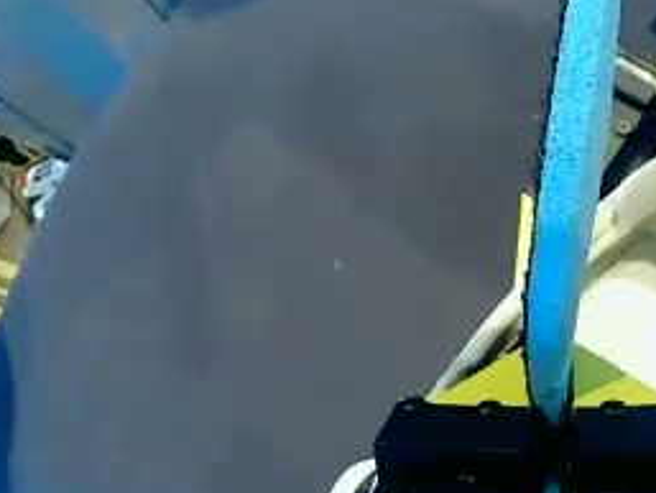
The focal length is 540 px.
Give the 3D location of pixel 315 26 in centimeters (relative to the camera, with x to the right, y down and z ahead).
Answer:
(-1.4, -12.7, 30.5)

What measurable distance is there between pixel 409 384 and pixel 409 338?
20 mm

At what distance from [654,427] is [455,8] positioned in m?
0.25

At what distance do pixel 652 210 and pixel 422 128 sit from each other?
0.16m

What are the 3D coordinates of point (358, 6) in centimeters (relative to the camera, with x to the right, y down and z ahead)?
(1.1, -13.8, 29.5)

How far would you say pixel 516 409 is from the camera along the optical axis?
88mm

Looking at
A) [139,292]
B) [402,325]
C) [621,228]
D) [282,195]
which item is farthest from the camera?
[139,292]

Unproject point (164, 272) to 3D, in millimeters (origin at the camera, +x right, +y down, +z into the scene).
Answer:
(-98, 17, 307)

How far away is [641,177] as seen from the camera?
0.11 meters

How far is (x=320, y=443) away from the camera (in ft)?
0.80

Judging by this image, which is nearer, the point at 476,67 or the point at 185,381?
the point at 476,67

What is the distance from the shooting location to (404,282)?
0.795 feet

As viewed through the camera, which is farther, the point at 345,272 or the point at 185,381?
the point at 185,381

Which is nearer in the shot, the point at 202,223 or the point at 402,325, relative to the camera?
the point at 402,325

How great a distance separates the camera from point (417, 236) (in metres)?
0.24

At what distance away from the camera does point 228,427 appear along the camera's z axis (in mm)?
267

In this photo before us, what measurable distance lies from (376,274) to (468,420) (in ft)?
0.53

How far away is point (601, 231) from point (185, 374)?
232 millimetres

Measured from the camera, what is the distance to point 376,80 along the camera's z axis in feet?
0.90

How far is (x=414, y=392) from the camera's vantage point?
0.23 meters

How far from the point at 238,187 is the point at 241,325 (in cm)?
7.4

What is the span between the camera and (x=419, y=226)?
0.24 meters

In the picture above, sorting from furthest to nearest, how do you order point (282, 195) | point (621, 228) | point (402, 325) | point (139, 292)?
point (139, 292), point (282, 195), point (402, 325), point (621, 228)
